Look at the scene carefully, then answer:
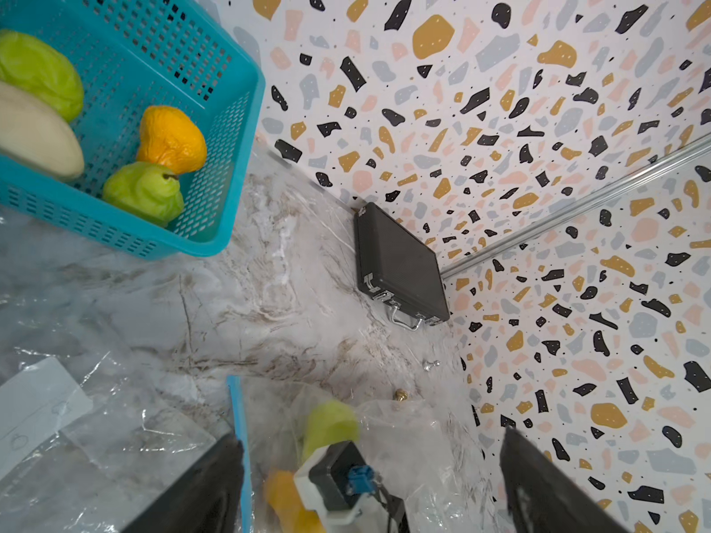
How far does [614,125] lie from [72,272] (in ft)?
3.130

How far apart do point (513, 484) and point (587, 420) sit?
83.6 centimetres

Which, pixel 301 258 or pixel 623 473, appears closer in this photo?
pixel 301 258

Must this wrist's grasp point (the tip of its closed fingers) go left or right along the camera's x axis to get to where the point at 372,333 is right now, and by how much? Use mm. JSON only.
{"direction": "right", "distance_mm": 30}

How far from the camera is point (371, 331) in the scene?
606 millimetres

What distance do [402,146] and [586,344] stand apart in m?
0.652

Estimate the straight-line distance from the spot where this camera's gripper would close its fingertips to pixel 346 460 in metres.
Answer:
0.138

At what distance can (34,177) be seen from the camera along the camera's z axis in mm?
222

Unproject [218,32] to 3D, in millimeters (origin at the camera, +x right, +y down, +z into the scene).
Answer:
(-192, -309, 445)

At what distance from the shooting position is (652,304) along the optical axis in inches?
26.17

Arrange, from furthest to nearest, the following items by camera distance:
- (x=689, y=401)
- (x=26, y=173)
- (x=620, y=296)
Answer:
(x=620, y=296) → (x=689, y=401) → (x=26, y=173)

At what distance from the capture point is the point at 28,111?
260mm

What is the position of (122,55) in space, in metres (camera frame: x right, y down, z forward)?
(-0.312, -0.265, 0.431)

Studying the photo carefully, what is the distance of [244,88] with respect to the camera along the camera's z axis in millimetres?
479

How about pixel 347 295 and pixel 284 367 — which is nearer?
pixel 284 367

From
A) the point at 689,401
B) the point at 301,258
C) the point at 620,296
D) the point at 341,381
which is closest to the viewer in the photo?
the point at 341,381

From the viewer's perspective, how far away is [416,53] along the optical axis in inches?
19.92

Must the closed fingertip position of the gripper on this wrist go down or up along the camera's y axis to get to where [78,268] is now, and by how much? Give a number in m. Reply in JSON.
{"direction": "up", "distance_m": 0.051}

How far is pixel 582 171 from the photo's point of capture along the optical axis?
0.736 m

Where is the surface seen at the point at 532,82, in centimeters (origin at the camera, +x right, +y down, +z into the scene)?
(33.4, -32.3, 55.5)

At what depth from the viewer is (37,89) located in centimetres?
28.9

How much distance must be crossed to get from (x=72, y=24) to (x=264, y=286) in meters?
0.377

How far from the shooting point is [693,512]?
0.525 meters

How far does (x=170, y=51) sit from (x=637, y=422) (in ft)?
3.571

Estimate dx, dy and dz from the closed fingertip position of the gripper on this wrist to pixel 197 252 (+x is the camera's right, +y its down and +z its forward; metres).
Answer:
(-0.151, -0.065, 0.193)

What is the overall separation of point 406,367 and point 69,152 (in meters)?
0.602
